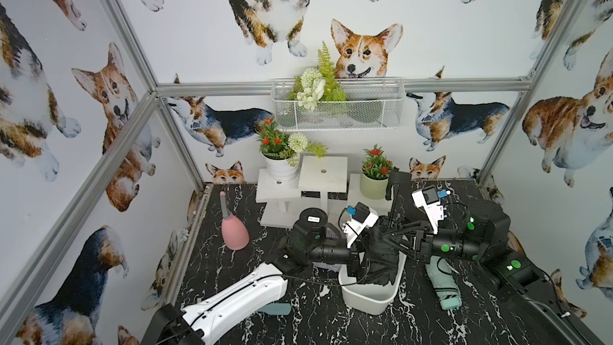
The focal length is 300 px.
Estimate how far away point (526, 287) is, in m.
0.488
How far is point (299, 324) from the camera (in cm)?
87.3
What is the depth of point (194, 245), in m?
1.060
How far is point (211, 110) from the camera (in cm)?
102.1
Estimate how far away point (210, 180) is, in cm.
127.0
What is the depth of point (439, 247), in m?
0.583
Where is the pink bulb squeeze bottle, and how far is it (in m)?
(235, 236), 0.998 m
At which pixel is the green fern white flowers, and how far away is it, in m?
(313, 86), 0.807 m
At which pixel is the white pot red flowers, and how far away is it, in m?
(280, 154), 0.905 m
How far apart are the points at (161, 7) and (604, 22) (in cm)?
112.1
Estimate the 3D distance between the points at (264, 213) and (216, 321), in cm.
70.6
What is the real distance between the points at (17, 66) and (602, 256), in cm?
131.4
